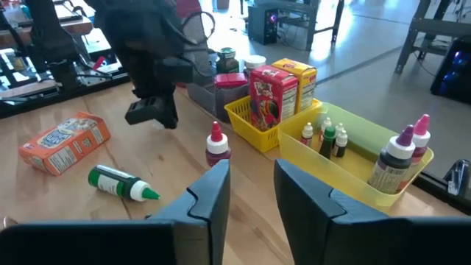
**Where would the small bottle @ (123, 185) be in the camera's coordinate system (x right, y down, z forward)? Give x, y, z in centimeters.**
(-15.6, 7.6, 33.6)

